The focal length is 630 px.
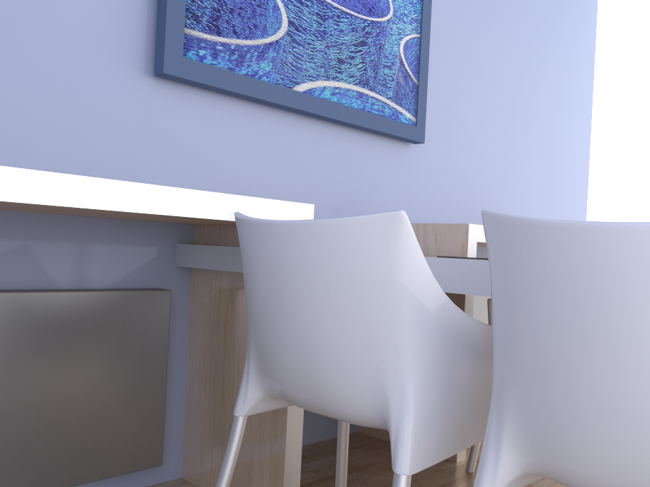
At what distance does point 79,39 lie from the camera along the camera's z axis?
166cm

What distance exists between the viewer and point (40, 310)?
1523mm

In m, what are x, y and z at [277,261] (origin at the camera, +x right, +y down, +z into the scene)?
(-0.08, 0.03, 1.13)

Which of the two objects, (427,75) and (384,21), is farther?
(427,75)

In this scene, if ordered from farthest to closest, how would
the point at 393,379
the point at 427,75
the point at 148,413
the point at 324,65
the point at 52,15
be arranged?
the point at 427,75, the point at 324,65, the point at 148,413, the point at 52,15, the point at 393,379

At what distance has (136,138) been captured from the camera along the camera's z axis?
1.78 meters

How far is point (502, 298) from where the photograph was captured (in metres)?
0.88

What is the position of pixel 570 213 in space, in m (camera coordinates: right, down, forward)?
(1.52, -0.18, 3.90)

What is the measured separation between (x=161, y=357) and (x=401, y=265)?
1.00m

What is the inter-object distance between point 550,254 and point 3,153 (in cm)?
132

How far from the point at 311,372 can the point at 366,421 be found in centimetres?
13

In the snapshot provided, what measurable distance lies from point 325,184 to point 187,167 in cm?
60

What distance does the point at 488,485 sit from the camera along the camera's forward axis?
908 mm

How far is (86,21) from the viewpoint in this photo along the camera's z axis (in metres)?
1.67

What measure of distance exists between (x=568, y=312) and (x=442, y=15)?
2362mm

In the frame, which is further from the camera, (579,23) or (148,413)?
(579,23)

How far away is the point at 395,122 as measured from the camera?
2.51m

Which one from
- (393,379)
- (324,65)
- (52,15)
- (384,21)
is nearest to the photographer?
(393,379)

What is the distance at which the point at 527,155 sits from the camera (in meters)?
3.47

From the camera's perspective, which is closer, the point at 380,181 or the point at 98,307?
the point at 98,307

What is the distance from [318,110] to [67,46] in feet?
2.81

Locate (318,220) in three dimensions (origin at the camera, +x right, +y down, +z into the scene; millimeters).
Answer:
(-10, -38, 1054)

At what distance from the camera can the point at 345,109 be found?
2297mm
